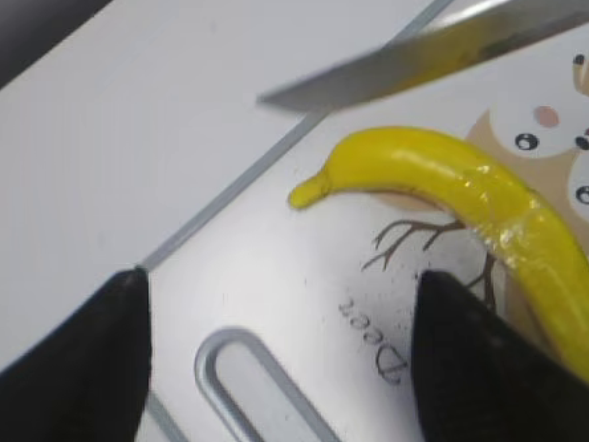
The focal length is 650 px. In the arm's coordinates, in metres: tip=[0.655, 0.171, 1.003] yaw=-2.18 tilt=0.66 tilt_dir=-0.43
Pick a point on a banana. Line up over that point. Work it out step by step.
Banana: at (496, 201)
Going straight down, the gripper lands at: (332, 335)
Offset right in the image ≈ 0.078 m
Offset up in the image ≈ 0.060 m
Image right, in the arm's axes = (cos(yaw), sin(yaw)) = (cos(-2.18), sin(-2.18)) = (-0.572, -0.820)
Image up, in the arm's axes = (-sin(yaw), cos(yaw)) = (0.820, -0.572)
Move = offset right · image right + offset up · image up = 0.078 · (-0.572, -0.820) + 0.060 · (0.820, -0.572) = (0.005, -0.098) m
Target = tip + move = (0.655, 0.171) + (0.005, -0.098) = (0.660, 0.073) m
Length of the move = √(0.005² + (-0.098)²) = 0.098 m
Lined up before the move (within 0.02 m)? 0.098 ≥ 0.02, so no
